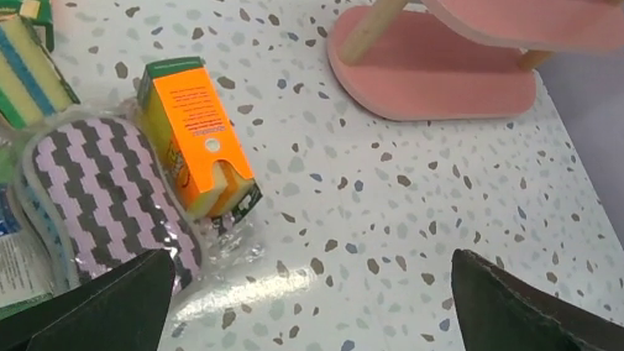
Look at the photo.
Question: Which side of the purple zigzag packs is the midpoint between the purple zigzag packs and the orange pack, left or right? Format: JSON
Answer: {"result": "right"}

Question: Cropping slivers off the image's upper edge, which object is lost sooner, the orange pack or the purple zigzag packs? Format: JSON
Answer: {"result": "the orange pack"}

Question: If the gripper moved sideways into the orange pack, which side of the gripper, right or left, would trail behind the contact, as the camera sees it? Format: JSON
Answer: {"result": "right"}

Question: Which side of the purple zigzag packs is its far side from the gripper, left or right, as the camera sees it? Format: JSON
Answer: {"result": "left"}

